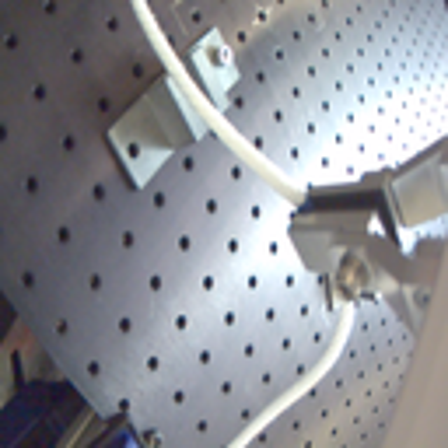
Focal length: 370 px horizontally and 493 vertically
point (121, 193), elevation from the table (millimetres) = 0
